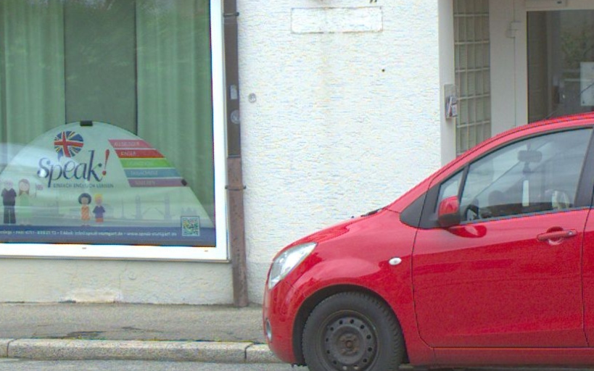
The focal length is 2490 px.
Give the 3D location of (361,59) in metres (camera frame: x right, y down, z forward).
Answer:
(0.46, -0.89, 17.79)

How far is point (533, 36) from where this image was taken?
18.7m

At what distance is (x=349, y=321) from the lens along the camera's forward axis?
46.1 feet

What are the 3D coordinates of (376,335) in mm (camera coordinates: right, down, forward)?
(447, 842, 14004)

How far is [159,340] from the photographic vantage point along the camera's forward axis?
1698cm

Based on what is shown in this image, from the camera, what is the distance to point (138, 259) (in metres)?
18.7

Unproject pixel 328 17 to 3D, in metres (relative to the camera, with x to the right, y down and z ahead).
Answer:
(0.22, -1.19, 17.88)

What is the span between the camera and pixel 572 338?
44.2 feet

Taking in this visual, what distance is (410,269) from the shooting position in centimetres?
1387

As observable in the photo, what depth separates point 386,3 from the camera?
1771 cm

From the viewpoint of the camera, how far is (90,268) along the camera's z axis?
61.8 feet

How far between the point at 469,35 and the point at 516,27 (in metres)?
1.18

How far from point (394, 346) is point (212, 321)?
411 cm

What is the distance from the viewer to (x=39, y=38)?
62.7ft
